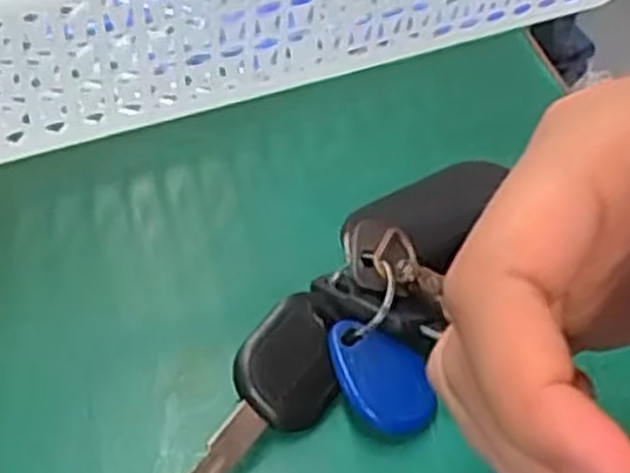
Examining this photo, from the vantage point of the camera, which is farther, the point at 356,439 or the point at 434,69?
the point at 434,69

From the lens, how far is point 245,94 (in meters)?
0.33

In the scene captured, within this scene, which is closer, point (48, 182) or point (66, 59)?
point (66, 59)

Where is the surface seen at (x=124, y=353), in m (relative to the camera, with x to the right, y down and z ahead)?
(-0.055, 0.034, 0.258)

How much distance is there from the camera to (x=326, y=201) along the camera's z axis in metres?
0.30

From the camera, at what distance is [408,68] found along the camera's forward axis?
0.36 m

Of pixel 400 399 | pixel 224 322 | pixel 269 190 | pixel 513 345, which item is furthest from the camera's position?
pixel 269 190

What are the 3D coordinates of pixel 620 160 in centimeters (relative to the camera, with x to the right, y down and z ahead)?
(5.2, -1.3, 15.1)

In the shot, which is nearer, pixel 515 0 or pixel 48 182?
pixel 48 182

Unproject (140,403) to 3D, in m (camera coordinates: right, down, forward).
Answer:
(-0.048, 0.045, 0.244)

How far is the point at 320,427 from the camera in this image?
0.773 ft

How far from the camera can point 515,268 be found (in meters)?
0.14

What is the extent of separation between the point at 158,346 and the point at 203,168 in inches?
3.31

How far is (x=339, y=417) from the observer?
237mm

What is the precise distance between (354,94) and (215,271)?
10.3 cm

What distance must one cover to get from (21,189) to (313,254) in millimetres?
106

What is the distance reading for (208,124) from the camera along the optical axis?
0.33 metres

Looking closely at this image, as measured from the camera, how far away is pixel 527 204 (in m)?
0.15

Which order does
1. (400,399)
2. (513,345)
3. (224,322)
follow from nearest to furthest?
(513,345) < (400,399) < (224,322)

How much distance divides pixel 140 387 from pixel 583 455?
144 mm

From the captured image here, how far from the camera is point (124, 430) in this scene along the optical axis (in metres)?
0.24

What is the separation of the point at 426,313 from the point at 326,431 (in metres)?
0.04

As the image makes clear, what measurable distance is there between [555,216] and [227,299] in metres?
0.15
